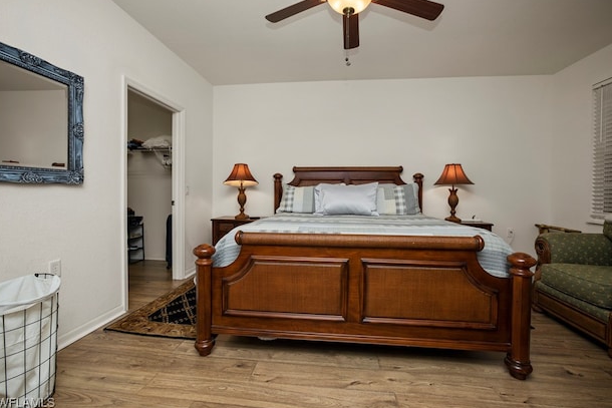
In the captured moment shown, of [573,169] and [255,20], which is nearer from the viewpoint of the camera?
[255,20]

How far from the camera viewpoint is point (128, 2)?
2.06 metres

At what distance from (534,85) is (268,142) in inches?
129

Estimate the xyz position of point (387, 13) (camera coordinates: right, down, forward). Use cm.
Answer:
(64, -150, 214)

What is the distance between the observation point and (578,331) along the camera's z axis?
1.92 m

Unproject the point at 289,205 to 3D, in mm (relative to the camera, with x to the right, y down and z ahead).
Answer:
(-186, 10, 3118)

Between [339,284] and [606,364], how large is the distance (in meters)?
1.58

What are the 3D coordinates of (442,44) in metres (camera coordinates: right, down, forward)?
(1.30, -1.51, 2.59)

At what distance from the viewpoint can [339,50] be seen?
2.72 meters

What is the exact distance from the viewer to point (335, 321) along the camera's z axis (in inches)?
61.2

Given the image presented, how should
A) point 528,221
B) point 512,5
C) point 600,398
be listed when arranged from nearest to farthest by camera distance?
point 600,398, point 512,5, point 528,221

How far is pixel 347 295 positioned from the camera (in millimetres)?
1539

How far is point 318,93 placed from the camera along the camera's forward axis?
3.52 meters

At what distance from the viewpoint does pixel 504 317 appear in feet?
4.71

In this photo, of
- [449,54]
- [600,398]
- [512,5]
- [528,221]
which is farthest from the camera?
[528,221]

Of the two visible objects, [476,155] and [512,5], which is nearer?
[512,5]

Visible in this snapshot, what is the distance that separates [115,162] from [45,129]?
512mm

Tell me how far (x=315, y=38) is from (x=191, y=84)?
155 cm

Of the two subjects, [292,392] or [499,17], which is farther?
[499,17]

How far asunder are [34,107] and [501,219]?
14.3 ft

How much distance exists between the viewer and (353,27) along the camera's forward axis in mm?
1709

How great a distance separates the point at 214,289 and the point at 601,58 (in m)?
4.05

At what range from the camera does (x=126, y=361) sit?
1566 mm
